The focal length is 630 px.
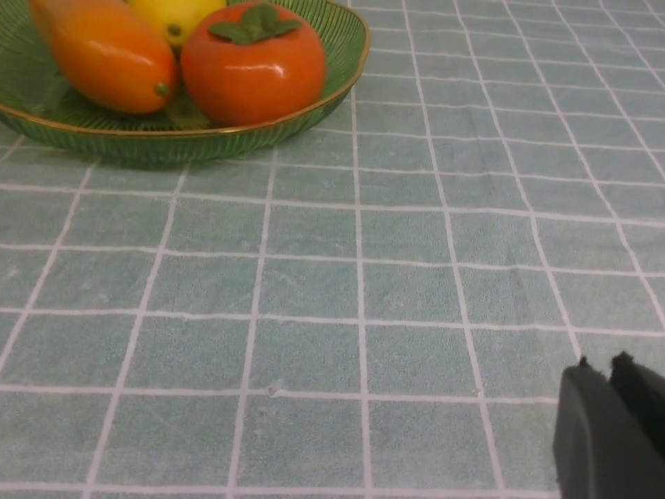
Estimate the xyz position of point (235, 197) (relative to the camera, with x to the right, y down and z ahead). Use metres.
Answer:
(-0.051, -0.028, 0.338)

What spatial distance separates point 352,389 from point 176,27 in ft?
0.91

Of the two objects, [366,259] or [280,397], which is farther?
[366,259]

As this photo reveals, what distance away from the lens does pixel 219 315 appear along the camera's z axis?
0.909 ft

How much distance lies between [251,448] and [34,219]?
170mm

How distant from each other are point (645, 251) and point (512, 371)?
120 mm

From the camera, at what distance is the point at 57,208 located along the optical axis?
324 mm

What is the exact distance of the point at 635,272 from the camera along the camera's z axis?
312 millimetres

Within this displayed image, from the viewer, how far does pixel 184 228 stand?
1.048 ft

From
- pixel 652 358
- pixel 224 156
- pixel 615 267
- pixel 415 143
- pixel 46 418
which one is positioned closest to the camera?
pixel 46 418

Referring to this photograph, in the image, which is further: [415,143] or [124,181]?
[415,143]

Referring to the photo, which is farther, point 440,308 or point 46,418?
point 440,308

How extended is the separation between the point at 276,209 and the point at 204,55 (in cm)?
9.4

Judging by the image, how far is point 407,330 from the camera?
27.6 cm

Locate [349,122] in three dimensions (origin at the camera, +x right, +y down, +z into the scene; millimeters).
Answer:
(11, -82, 404)

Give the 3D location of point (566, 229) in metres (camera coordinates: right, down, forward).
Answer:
(0.126, -0.011, 0.334)

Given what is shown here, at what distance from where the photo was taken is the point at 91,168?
13.70 inches

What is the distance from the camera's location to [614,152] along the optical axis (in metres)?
0.40

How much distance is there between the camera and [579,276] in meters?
0.31

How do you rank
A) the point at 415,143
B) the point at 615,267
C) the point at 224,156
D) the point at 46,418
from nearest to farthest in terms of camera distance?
the point at 46,418, the point at 615,267, the point at 224,156, the point at 415,143

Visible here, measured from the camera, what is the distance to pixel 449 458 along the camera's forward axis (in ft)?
0.76

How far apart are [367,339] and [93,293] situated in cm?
12.3

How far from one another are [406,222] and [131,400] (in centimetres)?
16.2
